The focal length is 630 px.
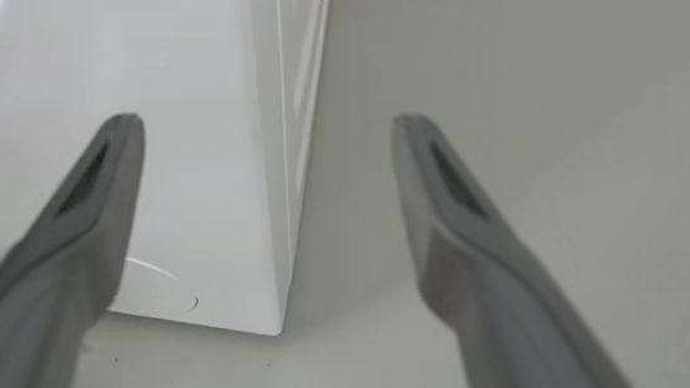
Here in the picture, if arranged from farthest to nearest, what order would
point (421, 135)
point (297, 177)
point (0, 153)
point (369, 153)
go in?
point (369, 153) → point (297, 177) → point (0, 153) → point (421, 135)

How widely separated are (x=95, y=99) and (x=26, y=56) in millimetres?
34

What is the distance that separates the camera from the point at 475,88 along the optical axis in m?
0.673

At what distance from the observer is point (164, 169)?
30.7cm

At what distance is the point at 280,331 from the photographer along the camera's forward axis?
19.27 inches

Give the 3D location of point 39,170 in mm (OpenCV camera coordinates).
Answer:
(-163, -11, 319)

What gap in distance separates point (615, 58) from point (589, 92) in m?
0.064

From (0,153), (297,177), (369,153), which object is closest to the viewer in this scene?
(0,153)

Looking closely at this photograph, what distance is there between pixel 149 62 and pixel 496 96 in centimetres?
48.8

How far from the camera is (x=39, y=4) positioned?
0.712 feet

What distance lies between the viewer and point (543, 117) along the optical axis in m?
0.655

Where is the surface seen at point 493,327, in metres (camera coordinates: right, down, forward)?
(0.017, 0.016, 0.082)

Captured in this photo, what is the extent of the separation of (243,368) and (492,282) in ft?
1.473

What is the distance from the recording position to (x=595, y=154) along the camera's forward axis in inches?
24.78

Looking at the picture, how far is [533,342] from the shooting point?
7.7 centimetres

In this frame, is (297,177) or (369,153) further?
(369,153)

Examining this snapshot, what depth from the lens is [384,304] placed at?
1.771ft

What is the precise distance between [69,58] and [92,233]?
0.186m

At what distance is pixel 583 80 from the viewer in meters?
0.681

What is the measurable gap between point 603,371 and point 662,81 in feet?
2.273

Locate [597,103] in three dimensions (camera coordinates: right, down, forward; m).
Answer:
(0.253, -0.094, 0.666)

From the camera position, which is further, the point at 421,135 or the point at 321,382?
the point at 321,382

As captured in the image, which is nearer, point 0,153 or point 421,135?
point 421,135
